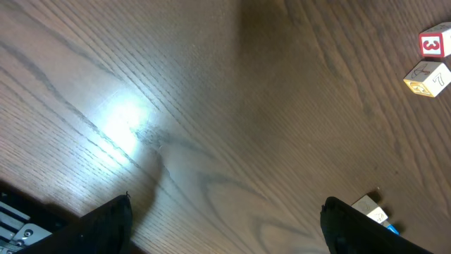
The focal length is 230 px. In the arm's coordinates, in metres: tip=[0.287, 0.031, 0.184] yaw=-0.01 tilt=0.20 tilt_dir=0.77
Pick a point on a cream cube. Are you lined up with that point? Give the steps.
Cream cube: at (435, 36)
Going straight down, the gripper lands at: (204, 105)
Gap right in the image ≈ 0.267 m
Gap up in the image ≈ 0.082 m
Image right, in the arm's axes = (cos(yaw), sin(yaw)) = (cos(-0.01), sin(-0.01)) = (1.000, -0.010)
Image up, in the arm's axes = (-sin(yaw), cos(yaw)) = (0.010, 1.000)
Move = gap right × image right + gap up × image up = 0.267 × (1.000, -0.010) + 0.082 × (0.010, 1.000) = (0.268, 0.079) m
Goal = tip + move = (0.287, 0.031) + (0.268, 0.079) = (0.555, 0.110) m
Length of the move = √(0.268² + 0.079²) = 0.279 m
Lined up (within 0.02 m)? 0.279 ≥ 0.02, so no
